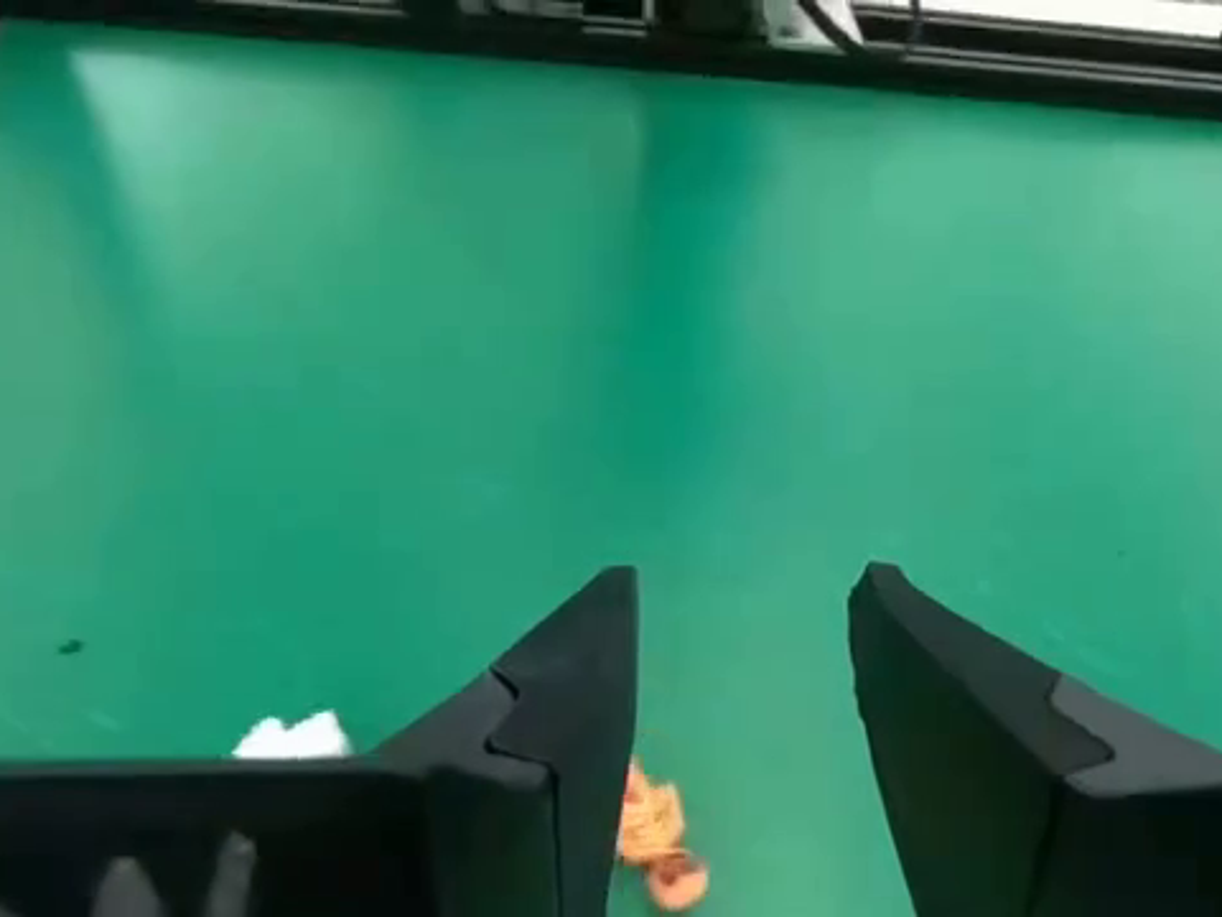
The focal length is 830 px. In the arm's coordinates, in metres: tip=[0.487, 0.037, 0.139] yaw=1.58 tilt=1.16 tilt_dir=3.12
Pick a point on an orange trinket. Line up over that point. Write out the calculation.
Orange trinket: at (655, 841)
Going straight down, the gripper lands at: (685, 878)
Offset right in the picture ≈ -0.007 m
Offset up in the picture ≈ 0.006 m
Picture right, in the arm's axes = (cos(yaw), sin(yaw)) = (cos(1.58), sin(1.58)) = (-0.009, 1.000)
Picture up, in the arm's axes = (-sin(yaw), cos(yaw)) = (-1.000, -0.009)
Move = offset right * picture right + offset up * picture up = -0.007 * (-0.009, 1.000) + 0.006 * (-1.000, -0.009) = (-0.006, -0.007) m
Target = tip + move = (0.487, 0.037) + (-0.006, -0.007) = (0.481, 0.030) m
Distance to move = sqrt((-0.006)^2 + (-0.007)^2) = 0.009 m
Lined up before moving (within 0.02 m)? 0.009 < 0.02, so yes
